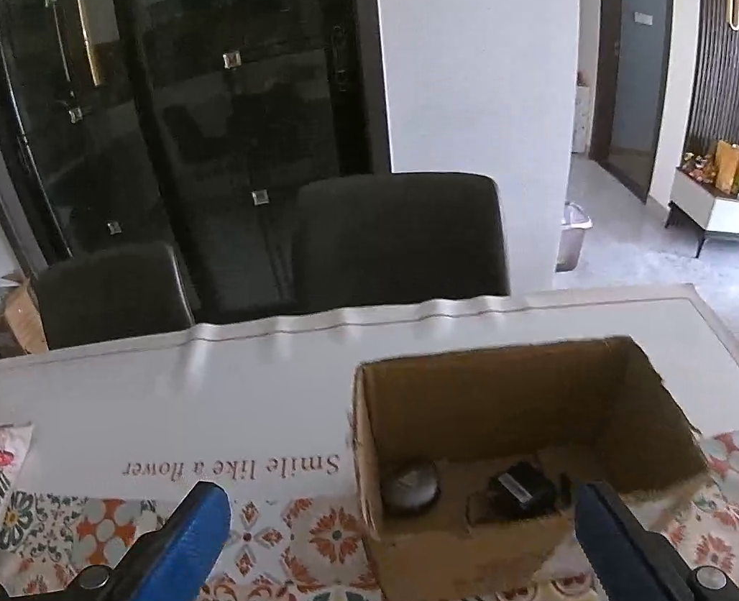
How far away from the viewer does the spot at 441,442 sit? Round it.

About 38 centimeters from the camera.

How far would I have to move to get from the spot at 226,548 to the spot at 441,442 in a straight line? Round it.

Approximately 23 centimeters.

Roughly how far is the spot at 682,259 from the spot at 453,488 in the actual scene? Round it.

That's roughly 223 centimeters.

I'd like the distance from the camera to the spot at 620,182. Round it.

Roughly 275 centimeters from the viewpoint.

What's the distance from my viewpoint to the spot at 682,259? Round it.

That's 191 centimeters.

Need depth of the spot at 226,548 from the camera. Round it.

Looks like 35 centimeters.

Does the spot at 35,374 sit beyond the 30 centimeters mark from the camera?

yep

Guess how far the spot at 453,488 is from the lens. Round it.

Close to 37 centimeters.

